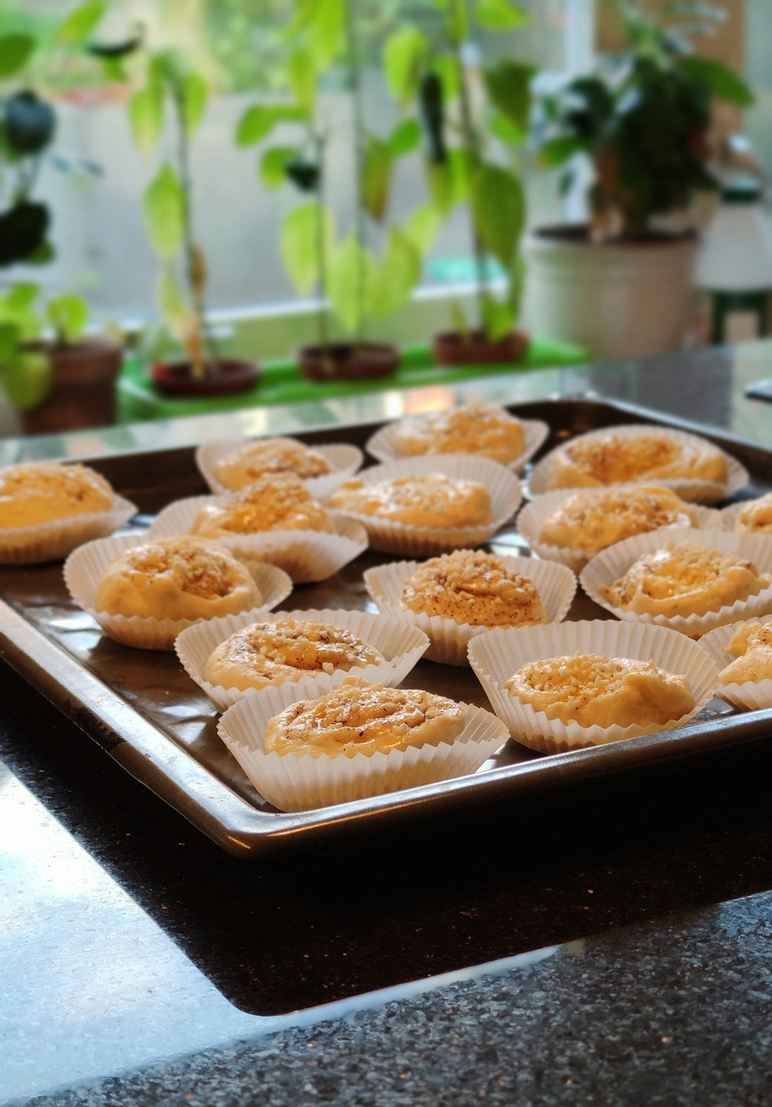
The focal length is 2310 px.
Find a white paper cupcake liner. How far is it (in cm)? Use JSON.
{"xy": [343, 768], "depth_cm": 60.8}
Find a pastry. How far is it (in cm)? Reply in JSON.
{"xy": [363, 722], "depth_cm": 61.8}
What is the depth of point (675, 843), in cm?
60.4
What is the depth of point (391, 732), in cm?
61.4
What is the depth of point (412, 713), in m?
0.62
